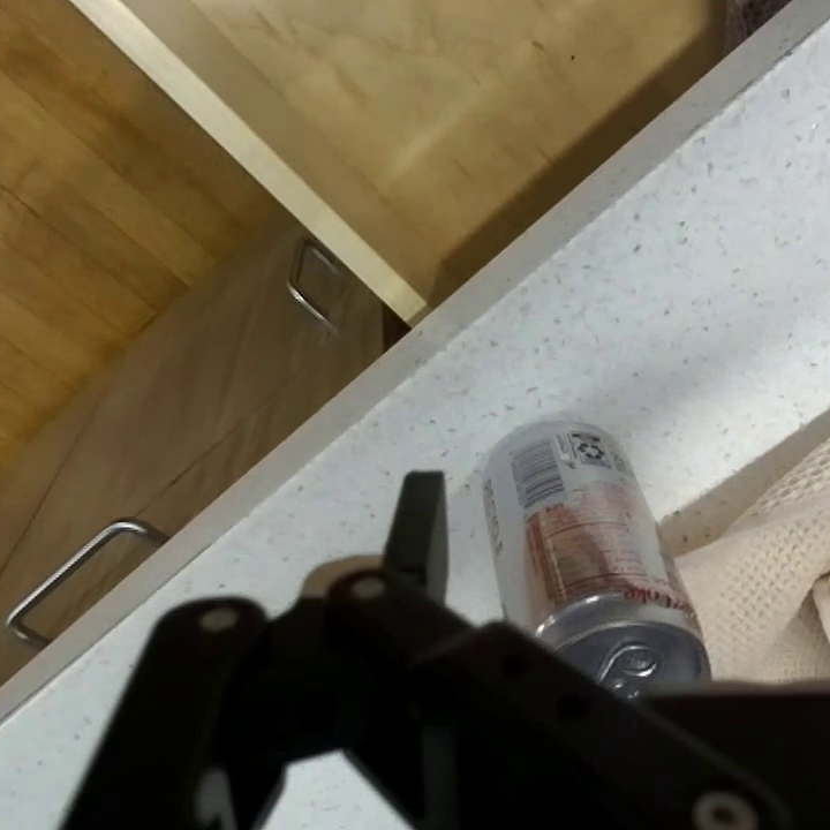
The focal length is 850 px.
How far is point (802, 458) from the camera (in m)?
0.330
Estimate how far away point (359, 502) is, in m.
0.303
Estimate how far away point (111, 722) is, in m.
0.092
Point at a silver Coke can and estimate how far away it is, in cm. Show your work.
Location: (588, 543)
Edge pixels: (501, 602), (658, 533)
Span in pixels = √((658 - 501)² + (602 - 533)²) = 171 px
Actual span ≈ 5.2 cm
Distance from the camera = focal length × actual span / span in pixels = 850 × 5.2 / 171 = 25.8 cm
